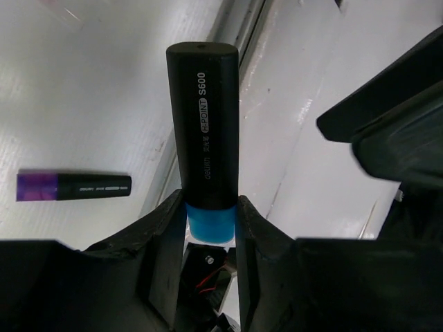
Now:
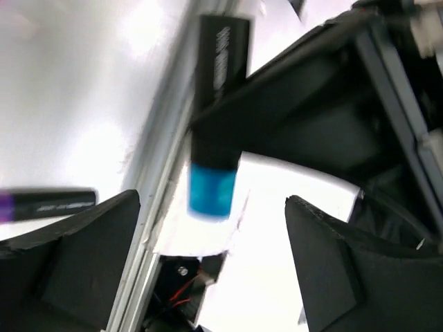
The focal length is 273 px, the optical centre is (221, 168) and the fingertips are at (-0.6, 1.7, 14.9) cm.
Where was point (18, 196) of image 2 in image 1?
[62, 176]
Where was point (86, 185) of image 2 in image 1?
[122, 169]
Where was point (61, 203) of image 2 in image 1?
[100, 185]
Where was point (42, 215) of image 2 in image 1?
[83, 195]
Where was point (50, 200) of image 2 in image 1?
[91, 182]
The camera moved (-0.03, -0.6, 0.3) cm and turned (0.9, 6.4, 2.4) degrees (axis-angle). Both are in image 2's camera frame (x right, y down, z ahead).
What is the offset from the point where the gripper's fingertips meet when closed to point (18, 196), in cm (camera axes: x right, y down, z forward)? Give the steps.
Same point in image 1: (62, 176)
Lens distortion: small
With the camera's turn undone = (62, 176) rotated by (-0.9, -6.4, -2.4) degrees = (19, 189)
Shift in y = 189 − 196 = -7 px, too small to triangulate
Depth by eye ≈ 24.0 cm
Right of the camera ≈ -18.1 cm
Down from the camera ≈ 2.5 cm
Offset = (right, down, depth) − fingertips = (-18.1, 2.5, 24.0) − (-0.6, 1.7, 14.9) = (-17.5, 0.8, 9.1) cm
If I closed now, would that point be between the fingertips? no
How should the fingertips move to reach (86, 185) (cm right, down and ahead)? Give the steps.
Same point in image 1: (122, 169)
Lens distortion: small
With the camera's turn undone = (122, 169) rotated by (-0.9, -6.4, -2.4) degrees = (86, 178)
Shift in y = 178 − 185 = -7 px, too small to triangulate
Depth by eye ≈ 28.6 cm
Right of the camera ≈ -14.3 cm
Down from the camera ≈ 1.7 cm
Offset = (right, down, depth) − fingertips = (-14.3, 1.7, 28.6) − (-0.6, 1.7, 14.9) = (-13.7, 0.0, 13.7) cm
If I closed now, would that point be between the fingertips? no
